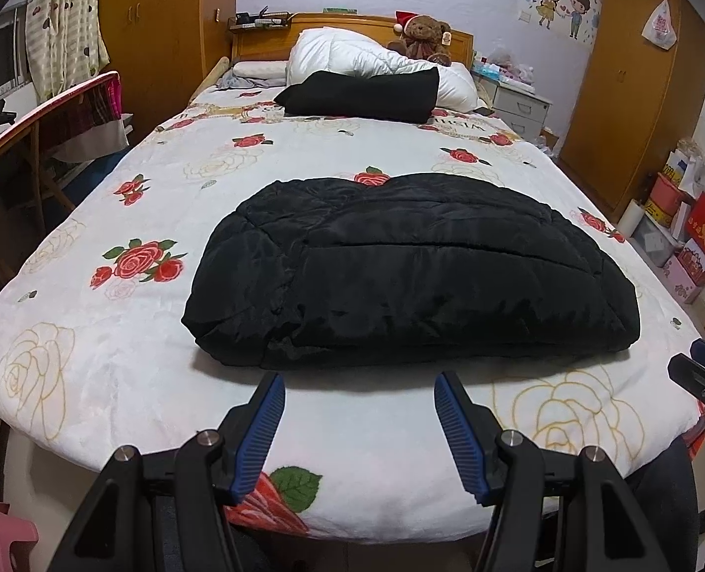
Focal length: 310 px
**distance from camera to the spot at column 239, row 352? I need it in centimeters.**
21.6 centimeters or so.

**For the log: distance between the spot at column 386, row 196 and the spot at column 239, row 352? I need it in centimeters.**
20.5 centimeters

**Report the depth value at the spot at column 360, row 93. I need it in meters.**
0.873 meters or so.

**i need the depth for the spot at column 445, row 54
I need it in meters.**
1.164 meters or so.

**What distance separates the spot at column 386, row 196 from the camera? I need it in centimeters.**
The depth is 30.3 centimeters.

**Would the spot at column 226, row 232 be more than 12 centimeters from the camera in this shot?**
yes

